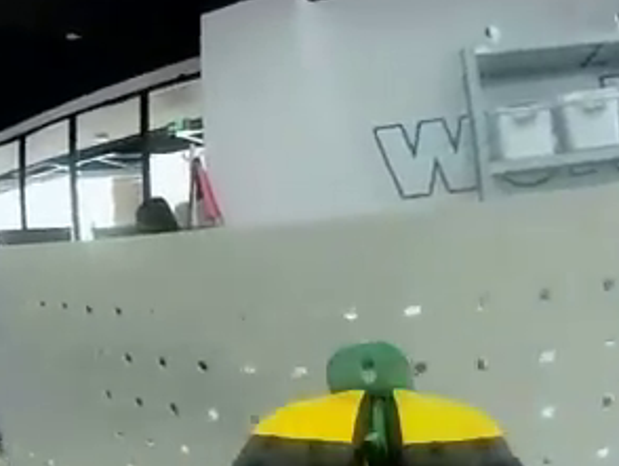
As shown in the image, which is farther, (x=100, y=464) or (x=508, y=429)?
(x=100, y=464)

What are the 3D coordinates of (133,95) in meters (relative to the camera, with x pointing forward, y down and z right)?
(4.057, -1.303, -1.789)

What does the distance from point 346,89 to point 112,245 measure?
269.1cm

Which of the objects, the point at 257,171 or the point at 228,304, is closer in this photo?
the point at 228,304

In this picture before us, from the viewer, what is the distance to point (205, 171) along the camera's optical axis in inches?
111.98

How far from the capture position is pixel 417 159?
261.3 centimetres

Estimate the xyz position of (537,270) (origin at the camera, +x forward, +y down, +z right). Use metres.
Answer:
(0.150, 0.016, 0.084)

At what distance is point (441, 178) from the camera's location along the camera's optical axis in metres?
2.57

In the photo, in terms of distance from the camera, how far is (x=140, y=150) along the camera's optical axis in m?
4.04

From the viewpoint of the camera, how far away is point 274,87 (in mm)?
2697

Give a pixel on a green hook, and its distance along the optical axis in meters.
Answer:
(369, 367), 0.128 meters

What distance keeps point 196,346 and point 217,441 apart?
0.05m

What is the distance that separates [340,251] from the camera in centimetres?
17.6

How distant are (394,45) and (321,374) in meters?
2.77

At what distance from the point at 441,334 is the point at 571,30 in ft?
9.38

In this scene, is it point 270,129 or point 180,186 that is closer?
point 270,129

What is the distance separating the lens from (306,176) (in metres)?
2.67

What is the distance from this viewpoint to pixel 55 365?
24.9 centimetres
